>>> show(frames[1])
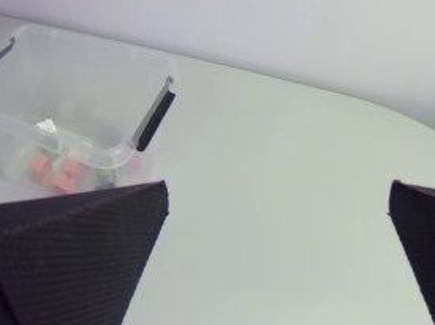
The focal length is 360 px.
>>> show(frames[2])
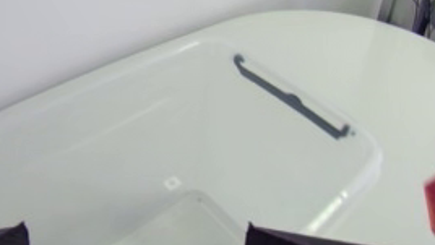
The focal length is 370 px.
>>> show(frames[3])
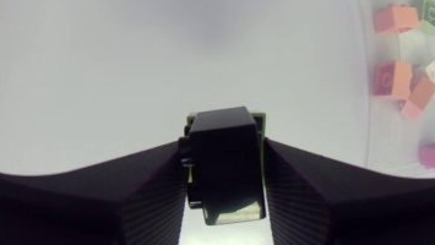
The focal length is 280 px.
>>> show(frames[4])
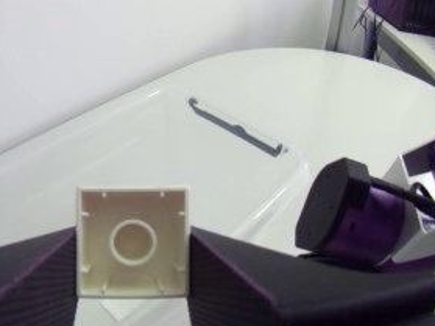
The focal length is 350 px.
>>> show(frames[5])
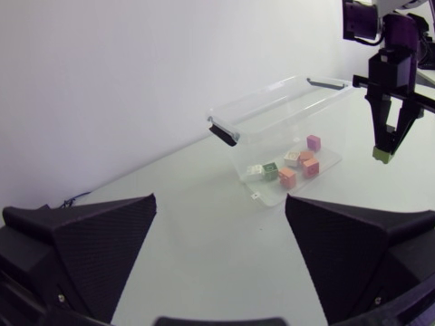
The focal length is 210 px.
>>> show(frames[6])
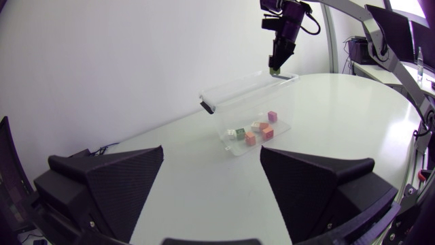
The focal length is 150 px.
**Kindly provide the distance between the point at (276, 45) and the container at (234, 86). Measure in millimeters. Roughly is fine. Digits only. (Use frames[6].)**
220

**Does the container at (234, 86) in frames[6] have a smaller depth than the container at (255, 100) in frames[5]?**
No

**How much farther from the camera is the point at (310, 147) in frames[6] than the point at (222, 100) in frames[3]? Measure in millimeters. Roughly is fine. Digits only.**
143

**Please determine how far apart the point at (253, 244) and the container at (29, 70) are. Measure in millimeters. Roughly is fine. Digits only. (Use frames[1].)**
440

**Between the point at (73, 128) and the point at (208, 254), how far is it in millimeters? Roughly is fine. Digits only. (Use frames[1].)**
315

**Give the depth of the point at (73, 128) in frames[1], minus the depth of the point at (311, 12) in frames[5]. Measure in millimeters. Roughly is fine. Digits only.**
-89

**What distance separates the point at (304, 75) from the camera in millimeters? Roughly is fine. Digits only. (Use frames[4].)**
822

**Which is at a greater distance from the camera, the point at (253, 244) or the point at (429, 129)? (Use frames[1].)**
point at (429, 129)

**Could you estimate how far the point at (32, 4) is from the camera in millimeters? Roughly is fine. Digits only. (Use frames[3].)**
217

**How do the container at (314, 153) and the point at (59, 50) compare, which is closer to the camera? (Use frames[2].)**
container at (314, 153)

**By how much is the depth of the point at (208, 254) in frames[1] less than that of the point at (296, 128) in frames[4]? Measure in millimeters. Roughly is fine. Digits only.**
179

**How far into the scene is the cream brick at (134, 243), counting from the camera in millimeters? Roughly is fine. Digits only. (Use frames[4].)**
97

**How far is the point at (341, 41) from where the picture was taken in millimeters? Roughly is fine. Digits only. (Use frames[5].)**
805

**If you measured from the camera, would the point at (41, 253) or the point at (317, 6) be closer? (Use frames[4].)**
point at (41, 253)

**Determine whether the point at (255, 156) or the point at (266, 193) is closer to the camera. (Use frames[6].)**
point at (266, 193)

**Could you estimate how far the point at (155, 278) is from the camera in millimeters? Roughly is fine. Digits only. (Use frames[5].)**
320

